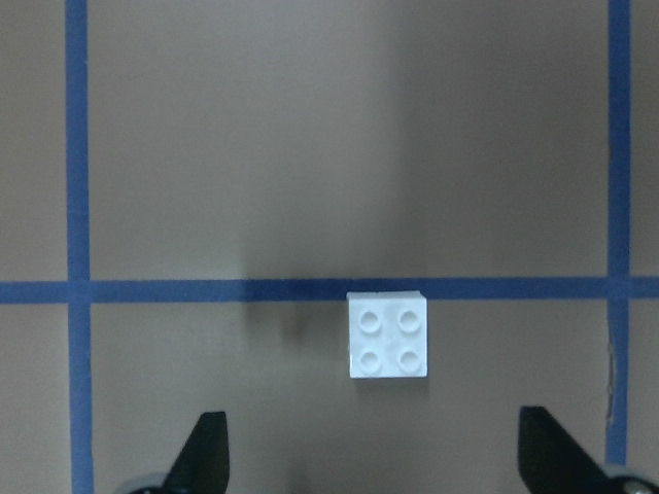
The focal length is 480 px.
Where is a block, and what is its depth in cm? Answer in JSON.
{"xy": [387, 319], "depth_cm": 19.2}
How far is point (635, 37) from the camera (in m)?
0.207
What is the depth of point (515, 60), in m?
0.207
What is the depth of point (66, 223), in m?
0.209
